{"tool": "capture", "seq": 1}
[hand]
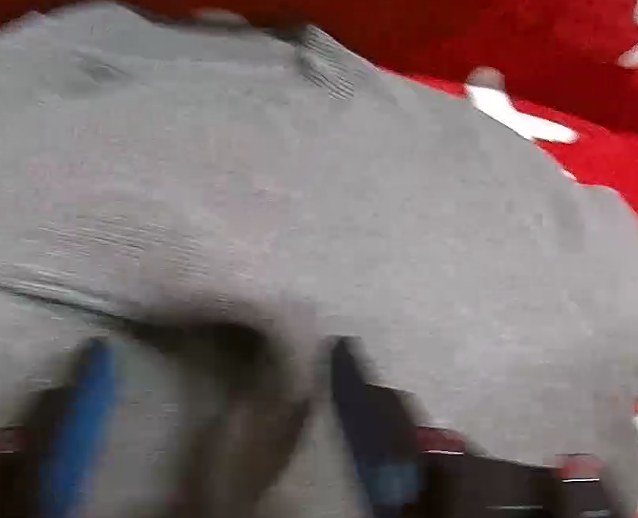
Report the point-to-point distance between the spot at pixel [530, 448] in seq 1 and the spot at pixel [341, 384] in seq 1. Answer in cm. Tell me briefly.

Roughly 11.1 centimeters in a straight line.

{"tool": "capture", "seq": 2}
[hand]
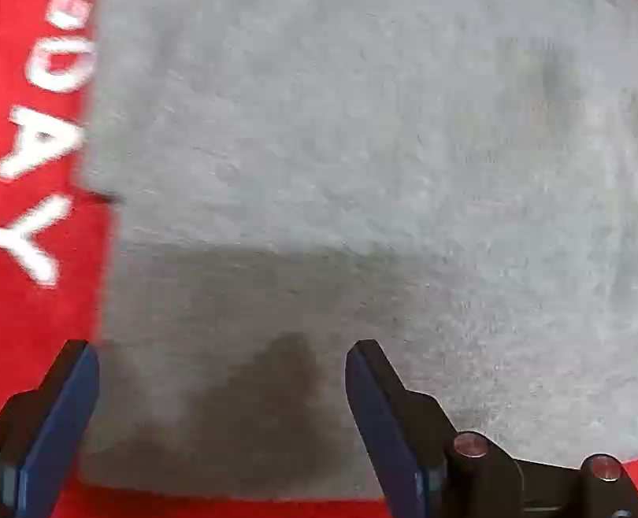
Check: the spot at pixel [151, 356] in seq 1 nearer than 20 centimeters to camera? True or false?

True.

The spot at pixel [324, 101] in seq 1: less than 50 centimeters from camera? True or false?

True.

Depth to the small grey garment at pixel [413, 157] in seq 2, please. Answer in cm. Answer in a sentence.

That's 16.0 centimeters.

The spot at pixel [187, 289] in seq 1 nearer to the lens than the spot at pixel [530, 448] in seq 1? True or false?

True.

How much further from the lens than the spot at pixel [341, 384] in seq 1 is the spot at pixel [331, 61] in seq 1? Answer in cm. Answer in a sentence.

My estimate is 10.2 centimeters.

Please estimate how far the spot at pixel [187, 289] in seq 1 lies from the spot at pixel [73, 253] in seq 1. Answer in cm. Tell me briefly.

Around 3.5 centimeters.

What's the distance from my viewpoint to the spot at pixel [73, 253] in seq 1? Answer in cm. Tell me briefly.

12.9 centimeters from the camera.

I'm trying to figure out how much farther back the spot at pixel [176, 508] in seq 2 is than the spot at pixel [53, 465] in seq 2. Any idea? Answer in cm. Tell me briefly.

by 7.2 centimeters

